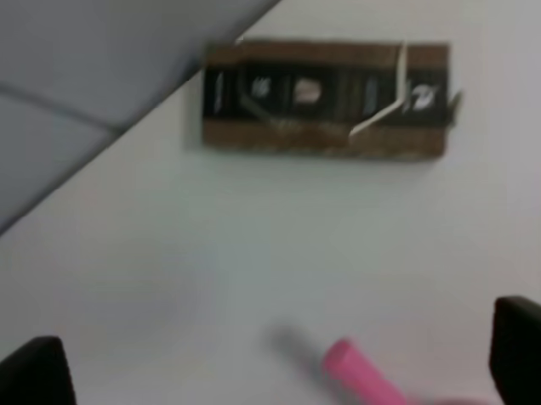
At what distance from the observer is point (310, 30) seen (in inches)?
14.24

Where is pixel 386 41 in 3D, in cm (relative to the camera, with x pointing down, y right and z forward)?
(-10.8, 7.7, 34.7)

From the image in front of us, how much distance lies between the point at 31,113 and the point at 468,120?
0.273 m

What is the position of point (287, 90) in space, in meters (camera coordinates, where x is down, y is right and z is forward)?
(-0.069, 0.010, 0.320)

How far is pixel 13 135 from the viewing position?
33.2 centimetres

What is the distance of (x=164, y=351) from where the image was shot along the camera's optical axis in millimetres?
364

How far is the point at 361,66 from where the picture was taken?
31.2 centimetres

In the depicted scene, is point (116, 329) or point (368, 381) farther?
point (116, 329)

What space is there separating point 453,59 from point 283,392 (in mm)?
242

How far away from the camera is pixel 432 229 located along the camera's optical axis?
32.8 centimetres

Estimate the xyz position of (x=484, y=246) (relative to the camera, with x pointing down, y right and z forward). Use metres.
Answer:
(0.027, 0.131, 0.320)

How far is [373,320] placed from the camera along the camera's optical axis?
332 millimetres

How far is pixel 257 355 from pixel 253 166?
0.420ft

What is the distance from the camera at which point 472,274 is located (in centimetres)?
32.0

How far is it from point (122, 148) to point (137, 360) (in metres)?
0.153

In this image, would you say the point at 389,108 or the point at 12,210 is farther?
the point at 12,210

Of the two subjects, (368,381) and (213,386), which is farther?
(213,386)

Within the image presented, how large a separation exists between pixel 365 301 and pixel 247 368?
0.298ft

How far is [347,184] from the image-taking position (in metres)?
0.342

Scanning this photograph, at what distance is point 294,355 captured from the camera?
34.3 centimetres

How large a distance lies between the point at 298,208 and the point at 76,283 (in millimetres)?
175
